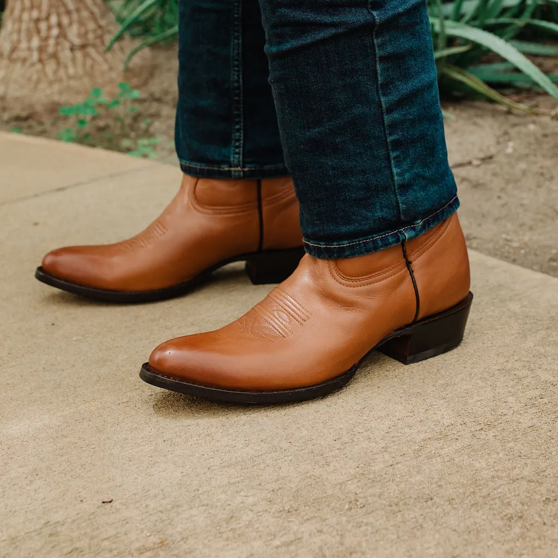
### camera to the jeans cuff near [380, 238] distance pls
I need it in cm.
87.6

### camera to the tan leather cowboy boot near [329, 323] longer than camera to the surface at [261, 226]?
no

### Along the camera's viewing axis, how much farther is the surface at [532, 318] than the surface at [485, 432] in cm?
17.8

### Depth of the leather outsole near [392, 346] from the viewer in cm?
95.7

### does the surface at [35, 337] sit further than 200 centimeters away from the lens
no

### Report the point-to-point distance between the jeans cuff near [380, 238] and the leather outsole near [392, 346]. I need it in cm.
13.0

